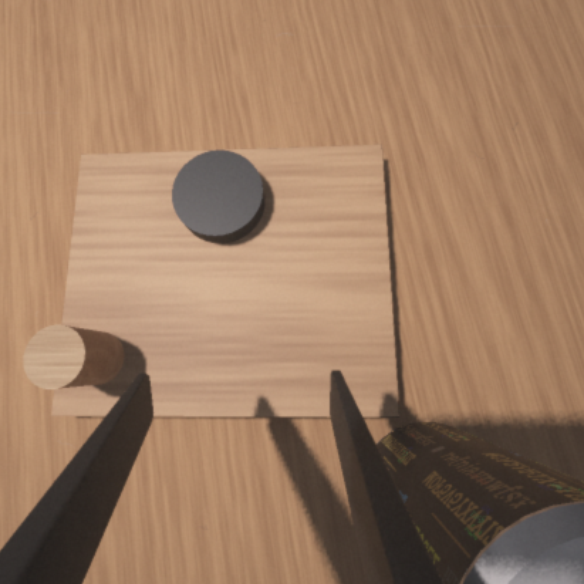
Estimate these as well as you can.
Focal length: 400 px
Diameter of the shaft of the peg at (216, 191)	4.5 cm
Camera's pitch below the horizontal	80°
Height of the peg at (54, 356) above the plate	3.5 cm
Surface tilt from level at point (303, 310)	0°
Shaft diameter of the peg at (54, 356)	2.5 cm
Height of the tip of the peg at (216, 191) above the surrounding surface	1.3 cm
